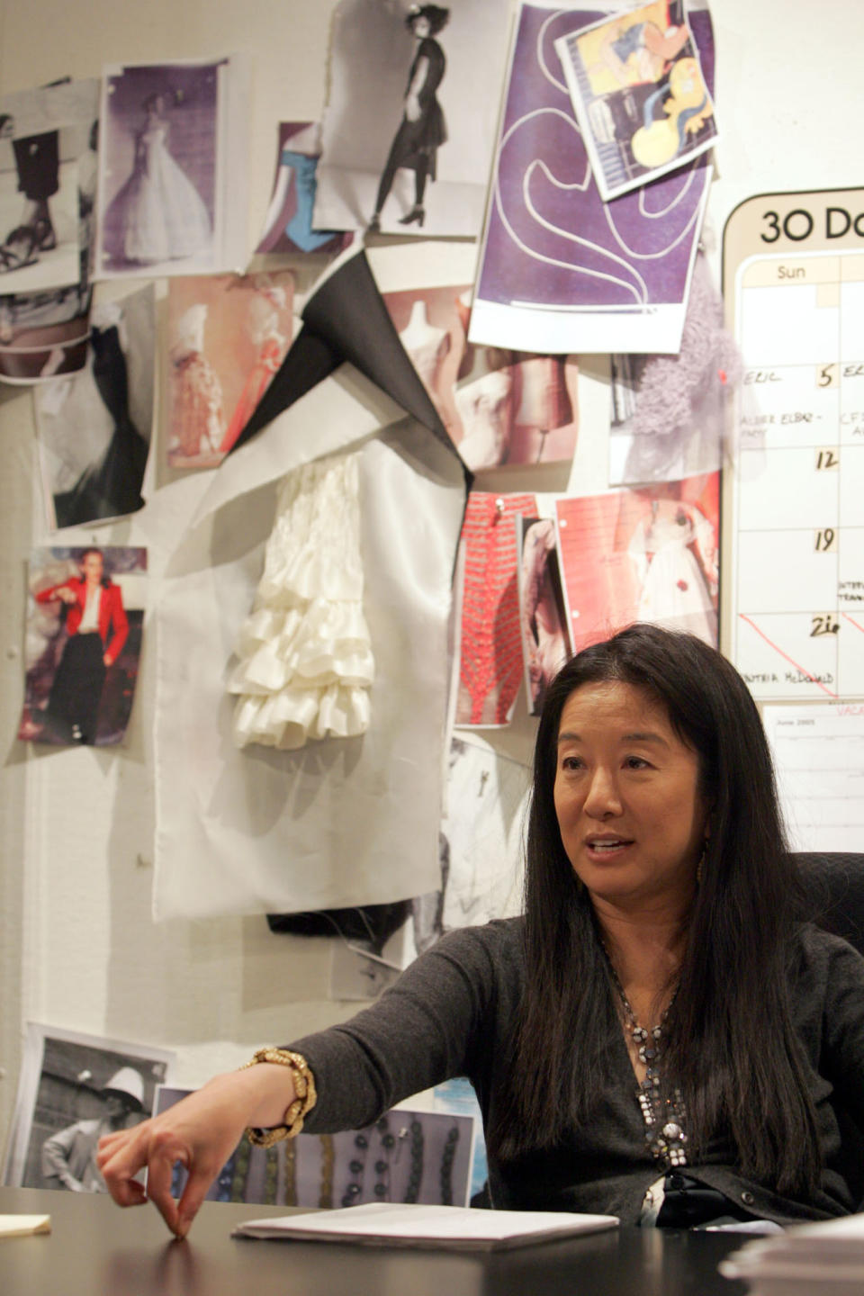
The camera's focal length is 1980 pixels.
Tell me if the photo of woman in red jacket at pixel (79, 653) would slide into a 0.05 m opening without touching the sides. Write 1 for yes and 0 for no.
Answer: 0
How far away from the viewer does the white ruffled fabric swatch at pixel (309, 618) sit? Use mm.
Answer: 2015 mm.
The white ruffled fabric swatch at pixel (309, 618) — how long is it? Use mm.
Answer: 303 mm.
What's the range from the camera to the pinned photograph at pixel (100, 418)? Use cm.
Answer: 220.1 cm.
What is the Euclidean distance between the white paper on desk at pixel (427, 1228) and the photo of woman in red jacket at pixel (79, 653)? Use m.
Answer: 0.967 m.
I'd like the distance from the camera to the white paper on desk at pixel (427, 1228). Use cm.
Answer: 139.1 cm.
